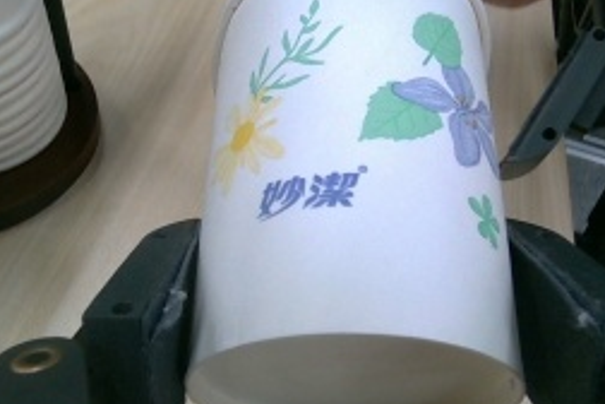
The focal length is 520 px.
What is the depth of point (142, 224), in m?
0.199
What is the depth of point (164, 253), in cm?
8.1
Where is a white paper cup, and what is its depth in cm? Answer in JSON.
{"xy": [356, 335], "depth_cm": 6.1}
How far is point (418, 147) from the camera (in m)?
0.072
